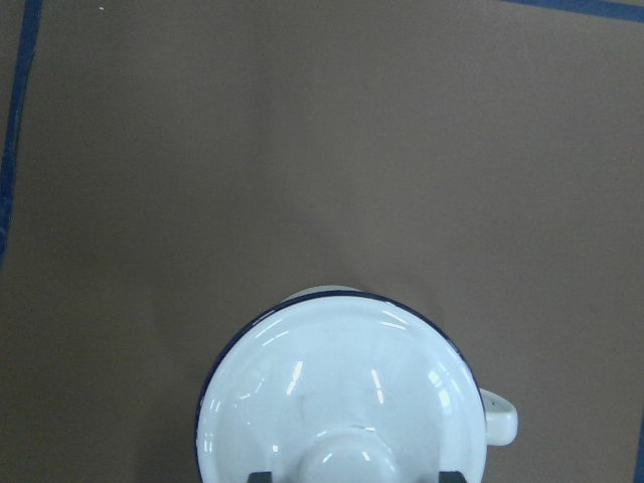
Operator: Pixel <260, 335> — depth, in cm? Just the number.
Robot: 16.2
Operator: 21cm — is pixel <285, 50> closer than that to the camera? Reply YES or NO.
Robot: NO
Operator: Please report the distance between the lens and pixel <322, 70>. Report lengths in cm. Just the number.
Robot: 27.6
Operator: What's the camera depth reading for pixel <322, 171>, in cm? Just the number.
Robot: 27.7
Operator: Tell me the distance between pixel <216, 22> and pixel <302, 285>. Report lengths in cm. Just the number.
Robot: 16.3
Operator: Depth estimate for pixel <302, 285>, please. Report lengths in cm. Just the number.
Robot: 27.7
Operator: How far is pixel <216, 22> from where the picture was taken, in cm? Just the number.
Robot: 27.5
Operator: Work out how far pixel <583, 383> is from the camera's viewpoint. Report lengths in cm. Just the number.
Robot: 27.9
